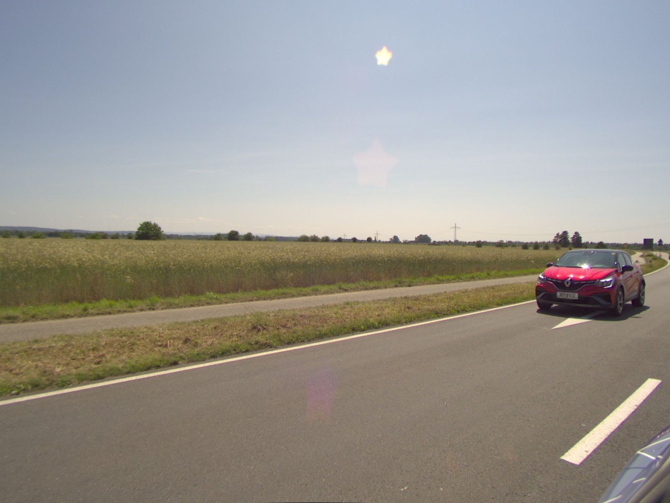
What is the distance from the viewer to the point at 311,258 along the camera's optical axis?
17221 millimetres

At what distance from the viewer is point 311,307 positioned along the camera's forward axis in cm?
1053

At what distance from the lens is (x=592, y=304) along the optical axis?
997 centimetres

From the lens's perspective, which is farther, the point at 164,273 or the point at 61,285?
the point at 164,273

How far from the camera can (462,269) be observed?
82.6 ft

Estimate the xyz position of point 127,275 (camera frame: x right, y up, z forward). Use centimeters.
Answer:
(-634, -70, 1247)

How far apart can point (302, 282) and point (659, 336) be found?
1151cm

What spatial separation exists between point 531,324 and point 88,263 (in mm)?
11598

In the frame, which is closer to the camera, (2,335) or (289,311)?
(2,335)

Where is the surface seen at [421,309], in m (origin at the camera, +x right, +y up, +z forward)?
(2.04, -1.32, 9.97)

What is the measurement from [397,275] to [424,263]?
8.52 feet

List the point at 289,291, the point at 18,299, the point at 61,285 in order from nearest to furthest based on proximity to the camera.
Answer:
the point at 18,299 → the point at 61,285 → the point at 289,291

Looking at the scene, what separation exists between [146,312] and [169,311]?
0.53m

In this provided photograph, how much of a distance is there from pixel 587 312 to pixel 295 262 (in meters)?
10.1

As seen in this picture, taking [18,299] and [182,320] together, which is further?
[18,299]

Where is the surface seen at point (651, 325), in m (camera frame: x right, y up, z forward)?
(6.40, -1.45, 8.74)

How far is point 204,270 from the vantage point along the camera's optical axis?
14.0 metres

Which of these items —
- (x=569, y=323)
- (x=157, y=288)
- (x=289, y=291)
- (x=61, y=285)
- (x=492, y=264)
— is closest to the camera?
(x=569, y=323)

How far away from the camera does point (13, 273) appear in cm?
1061

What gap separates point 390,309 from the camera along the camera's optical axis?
1040cm

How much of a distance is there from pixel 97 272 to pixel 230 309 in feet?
14.2

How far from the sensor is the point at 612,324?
8837 millimetres

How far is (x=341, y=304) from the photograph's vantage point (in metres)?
10.9
